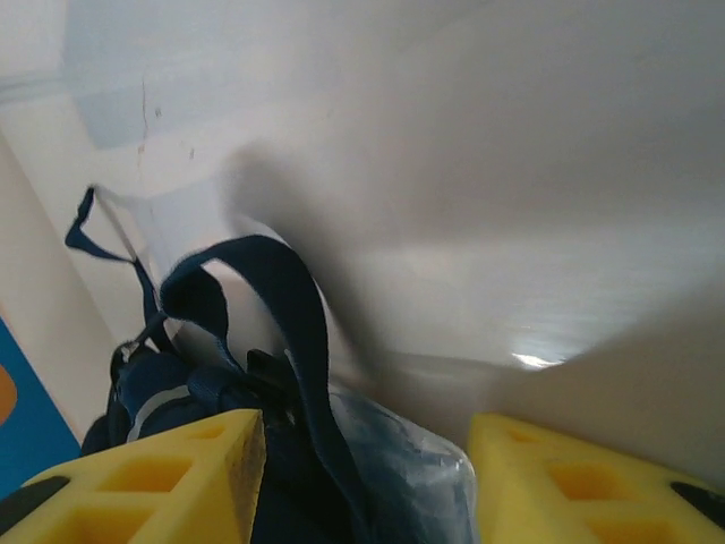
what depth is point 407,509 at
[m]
0.135 m
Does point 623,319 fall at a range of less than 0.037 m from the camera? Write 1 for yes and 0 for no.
0
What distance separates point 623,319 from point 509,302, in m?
0.018 m
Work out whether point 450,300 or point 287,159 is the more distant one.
Point 287,159
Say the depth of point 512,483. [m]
0.068 m
